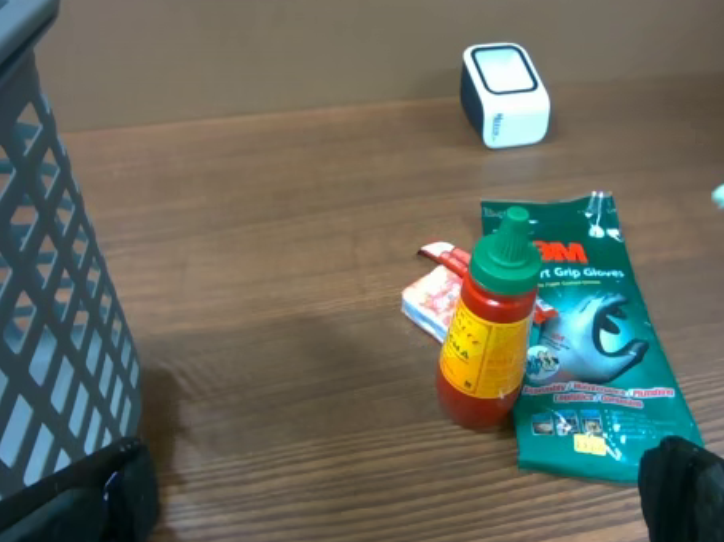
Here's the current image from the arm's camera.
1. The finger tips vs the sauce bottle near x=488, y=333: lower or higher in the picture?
The finger tips are lower in the picture.
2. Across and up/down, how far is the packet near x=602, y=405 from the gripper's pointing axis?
The sideways and vertical offset from the gripper's axis to the packet near x=602, y=405 is 14.3 centimeters to the right and 17.8 centimeters down.
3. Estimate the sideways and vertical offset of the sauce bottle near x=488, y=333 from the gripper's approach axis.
Shift 4.9 centimeters to the right and 9.4 centimeters down.
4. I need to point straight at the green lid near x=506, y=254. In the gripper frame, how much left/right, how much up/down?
In the gripper's own frame, pointing the fingers straight at the green lid near x=506, y=254 calls for a shift of 5.5 centimeters to the right and 4.1 centimeters down.
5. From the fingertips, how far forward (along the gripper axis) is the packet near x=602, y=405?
Still 23.1 centimeters.
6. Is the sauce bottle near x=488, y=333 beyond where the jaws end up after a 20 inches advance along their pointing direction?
no
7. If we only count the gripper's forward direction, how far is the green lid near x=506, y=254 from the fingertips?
Roughly 19.4 centimeters.
